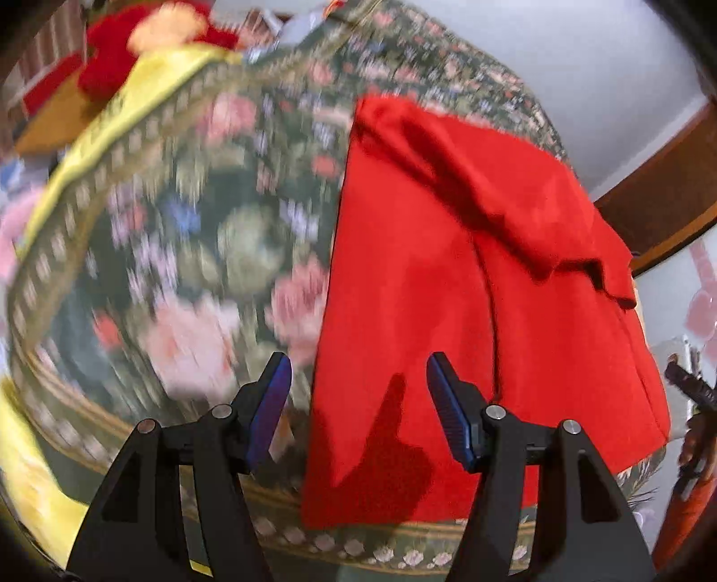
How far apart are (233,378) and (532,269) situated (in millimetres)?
223

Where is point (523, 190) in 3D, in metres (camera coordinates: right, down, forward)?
(0.181, -0.110, 0.251)

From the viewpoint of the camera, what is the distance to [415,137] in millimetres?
232

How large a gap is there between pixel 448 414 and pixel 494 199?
0.20 metres

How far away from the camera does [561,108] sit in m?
1.09

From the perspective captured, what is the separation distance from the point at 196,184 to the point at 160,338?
0.09 metres

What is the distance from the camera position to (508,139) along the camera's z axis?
29.0cm

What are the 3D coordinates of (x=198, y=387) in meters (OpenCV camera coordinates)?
(-0.079, 0.048, 0.112)

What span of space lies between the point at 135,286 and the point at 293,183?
11.7 cm

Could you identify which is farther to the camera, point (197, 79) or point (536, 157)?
point (536, 157)

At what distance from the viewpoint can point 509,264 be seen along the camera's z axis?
19.3 cm

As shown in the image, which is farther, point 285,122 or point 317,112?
point 317,112

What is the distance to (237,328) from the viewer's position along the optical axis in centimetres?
12.8

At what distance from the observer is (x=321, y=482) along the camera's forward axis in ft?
0.37

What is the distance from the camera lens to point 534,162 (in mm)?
277

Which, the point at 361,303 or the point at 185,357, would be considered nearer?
the point at 185,357

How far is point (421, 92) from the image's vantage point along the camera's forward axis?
0.36m

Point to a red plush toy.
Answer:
[134, 40]

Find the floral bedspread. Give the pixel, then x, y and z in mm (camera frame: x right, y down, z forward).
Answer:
[201,250], at (-82, -20, 125)

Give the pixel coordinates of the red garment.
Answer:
(471, 278)
